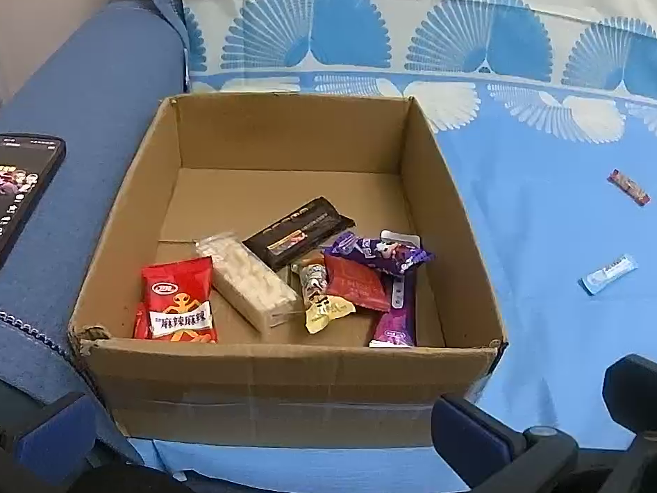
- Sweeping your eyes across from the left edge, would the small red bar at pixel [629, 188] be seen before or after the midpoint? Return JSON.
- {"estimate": "after"}
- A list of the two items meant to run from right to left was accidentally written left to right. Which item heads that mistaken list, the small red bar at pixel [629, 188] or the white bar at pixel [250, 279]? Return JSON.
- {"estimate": "the white bar"}
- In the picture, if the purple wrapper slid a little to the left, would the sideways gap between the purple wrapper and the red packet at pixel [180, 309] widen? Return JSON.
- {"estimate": "no"}
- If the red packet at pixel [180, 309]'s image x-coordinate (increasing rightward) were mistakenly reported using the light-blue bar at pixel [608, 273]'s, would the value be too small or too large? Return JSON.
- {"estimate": "too large"}
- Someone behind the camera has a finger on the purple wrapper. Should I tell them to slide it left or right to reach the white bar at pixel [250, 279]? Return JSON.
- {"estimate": "left"}
